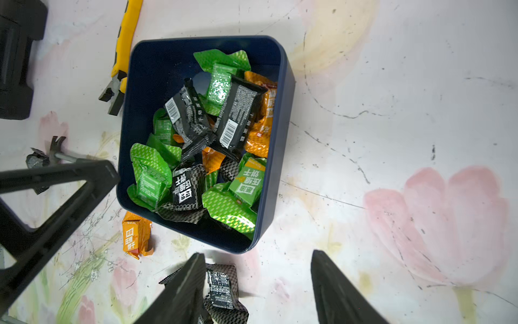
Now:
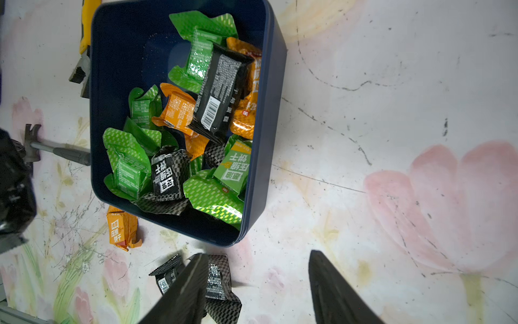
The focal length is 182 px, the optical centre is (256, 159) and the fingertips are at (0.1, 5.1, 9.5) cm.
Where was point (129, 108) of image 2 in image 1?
[153, 125]
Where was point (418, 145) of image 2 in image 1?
[410, 167]
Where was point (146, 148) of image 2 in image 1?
[167, 161]
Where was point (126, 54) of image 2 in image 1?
[154, 80]
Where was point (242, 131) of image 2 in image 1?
[255, 150]
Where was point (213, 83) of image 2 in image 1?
[231, 108]
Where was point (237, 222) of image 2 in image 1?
[249, 231]
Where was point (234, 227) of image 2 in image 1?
[246, 236]
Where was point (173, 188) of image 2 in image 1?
[191, 199]
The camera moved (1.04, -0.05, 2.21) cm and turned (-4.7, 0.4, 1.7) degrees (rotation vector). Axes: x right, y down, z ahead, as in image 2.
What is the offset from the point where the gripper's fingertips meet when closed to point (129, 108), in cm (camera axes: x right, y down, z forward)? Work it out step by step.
Same point in image 1: (153, 125)
Lens distortion: small
Without the rotation = (153, 125) rotated by (4.7, -0.4, -1.7) degrees = (148, 112)
Disparity in x = 148 - 129 = 19 px
Pixels from centre = 148 - 256 = -108 px
Depth = (focal length * move right - pixels from centre * move ahead) / disparity = (182 * 1.04 - (-108) * 2.21) / 19 = (189.28 - (-238.68)) / 19 = 427.96 / 19 = 22.5 cm
Right of the camera ~ -15.7 cm
Down from the camera ~ -5.9 cm
From the fingertips = (right, down, depth) - fingertips = (-15.7, -5.9, 22.5) - (0.1, 5.1, 9.5) = (-15.8, -11.0, 13.0) cm
Would the fingertips close on that exact spot? no
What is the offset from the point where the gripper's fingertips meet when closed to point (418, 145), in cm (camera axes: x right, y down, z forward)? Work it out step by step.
Same point in image 1: (410, 167)
Lens distortion: small
Without the rotation = (410, 167) rotated by (4.7, -0.4, -1.7) degrees = (408, 148)
Disparity in x = 408 - 418 = -10 px
Pixels from centre = 408 - 256 = 152 px
Depth = (focal length * move right - pixels from centre * move ahead) / disparity = (182 * 1.04 - 152 * 2.21) / (-10) = (189.28 - 335.92) / (-10) = -146.64 / (-10) = 14.7 cm
Right of the camera ~ 13.2 cm
Down from the camera ~ -1.0 cm
From the fingertips = (right, down, depth) - fingertips = (13.2, -1.0, 14.7) - (0.1, 5.1, 9.5) = (13.1, -6.1, 5.2) cm
Would the fingertips close on that exact spot? no
